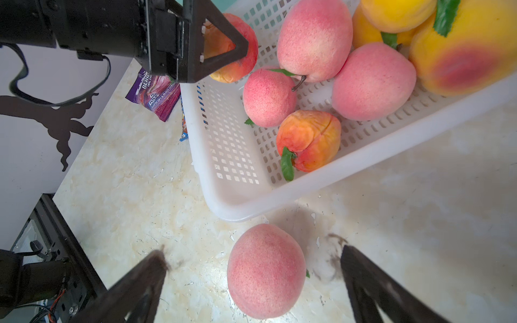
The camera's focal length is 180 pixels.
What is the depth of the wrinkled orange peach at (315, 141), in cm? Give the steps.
True size: about 6.9 cm
Edge pixels: (276, 138), (339, 144)
Size in pixels = sqrt((339 - 276)^2 + (144 - 138)^2) = 63 px
Depth = focal length * true size / size in pixels = 180 * 6.9 / 63 = 19.7 cm
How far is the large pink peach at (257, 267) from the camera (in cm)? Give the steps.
True size: about 7.4 cm
Edge pixels: (231, 251), (299, 294)
Size in pixels = sqrt((299 - 231)^2 + (294 - 251)^2) = 80 px
Depth = focal length * true size / size in pixels = 180 * 7.4 / 80 = 16.6 cm
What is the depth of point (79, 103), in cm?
56.0
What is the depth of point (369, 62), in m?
0.180
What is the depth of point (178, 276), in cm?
28.1
